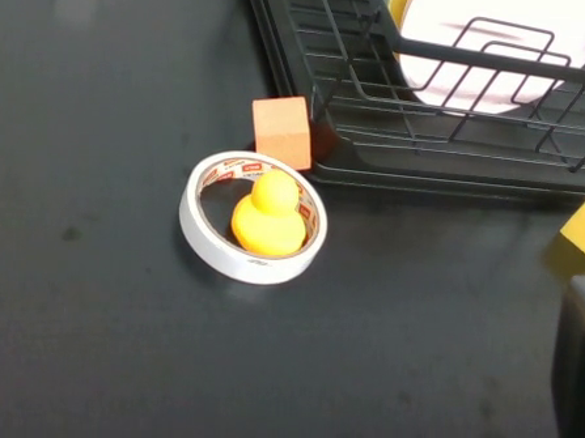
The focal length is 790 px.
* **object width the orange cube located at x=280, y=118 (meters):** 0.036
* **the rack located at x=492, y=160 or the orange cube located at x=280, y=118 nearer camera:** orange cube
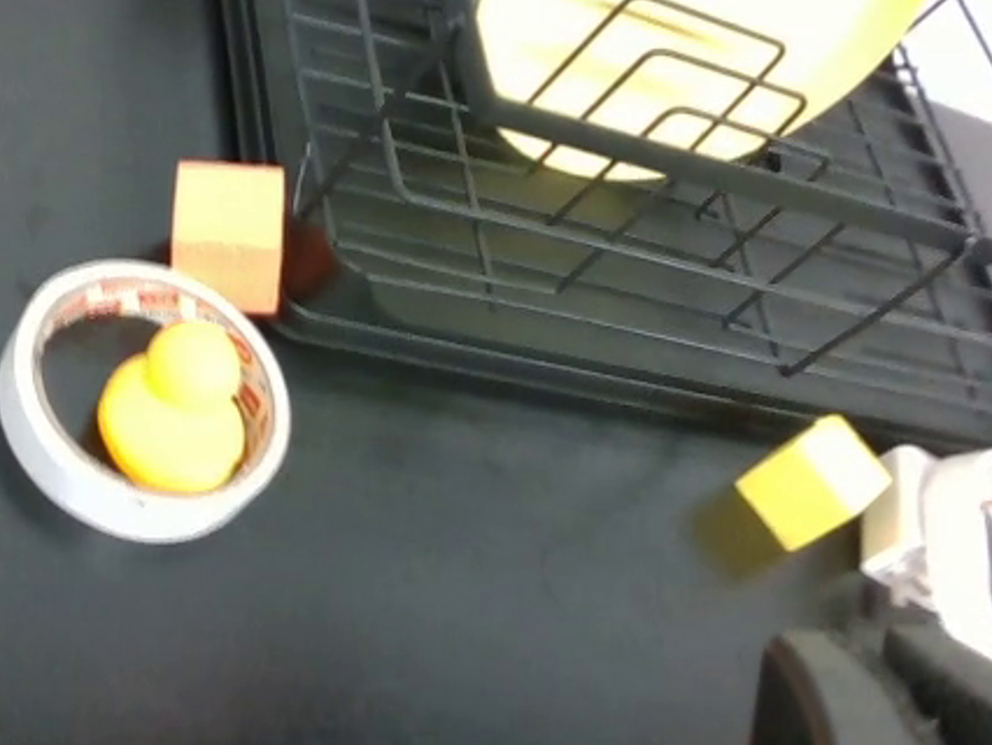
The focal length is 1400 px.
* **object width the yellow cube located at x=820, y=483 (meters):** 0.050
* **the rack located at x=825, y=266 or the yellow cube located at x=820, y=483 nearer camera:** yellow cube
